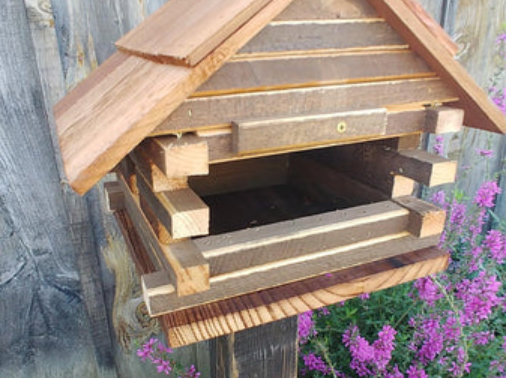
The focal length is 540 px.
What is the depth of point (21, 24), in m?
0.688
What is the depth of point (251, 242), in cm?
46.3
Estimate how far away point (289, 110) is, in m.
0.441
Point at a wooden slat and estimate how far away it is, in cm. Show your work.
Pixel: (307, 102)
Opposite edges: (156, 129), (451, 87)
Span in pixels = sqrt((451 - 156)^2 + (129 - 87)^2) = 298 px
True span ≈ 24.6 cm
Depth = focal length * true span / span in pixels = 540 * 24.6 / 298 = 44.6 cm
